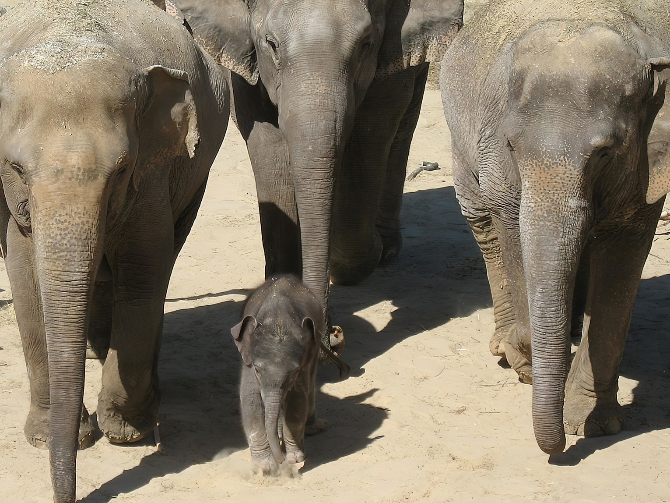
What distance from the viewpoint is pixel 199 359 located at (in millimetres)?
11690

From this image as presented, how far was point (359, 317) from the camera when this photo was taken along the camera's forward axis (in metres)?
13.1

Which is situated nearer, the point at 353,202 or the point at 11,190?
the point at 11,190

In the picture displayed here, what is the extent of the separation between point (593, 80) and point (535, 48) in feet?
1.88

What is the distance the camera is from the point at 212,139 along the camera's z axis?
11.0 m

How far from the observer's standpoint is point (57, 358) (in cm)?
764

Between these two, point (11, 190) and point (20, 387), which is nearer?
point (11, 190)

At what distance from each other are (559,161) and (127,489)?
2.24 metres

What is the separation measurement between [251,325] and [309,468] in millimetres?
754

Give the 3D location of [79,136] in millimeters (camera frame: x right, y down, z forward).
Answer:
(-909, -407, 7442)

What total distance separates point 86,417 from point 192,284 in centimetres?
448

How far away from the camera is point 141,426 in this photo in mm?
9501

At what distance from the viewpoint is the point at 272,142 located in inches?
461

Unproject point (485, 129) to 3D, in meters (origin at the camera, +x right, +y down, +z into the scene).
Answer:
(0.70, -0.57, 9.82)

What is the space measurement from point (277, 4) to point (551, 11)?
1788 millimetres

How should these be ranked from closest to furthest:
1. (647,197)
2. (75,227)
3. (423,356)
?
(75,227) < (647,197) < (423,356)

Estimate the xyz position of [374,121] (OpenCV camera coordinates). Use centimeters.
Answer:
(24, -79, 1273)

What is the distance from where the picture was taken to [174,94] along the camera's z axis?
8558 millimetres

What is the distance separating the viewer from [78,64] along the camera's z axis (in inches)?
306

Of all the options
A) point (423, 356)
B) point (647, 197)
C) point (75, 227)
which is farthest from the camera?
point (423, 356)

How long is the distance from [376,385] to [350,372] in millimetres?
409

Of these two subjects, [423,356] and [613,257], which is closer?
[613,257]

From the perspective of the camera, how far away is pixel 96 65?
786cm
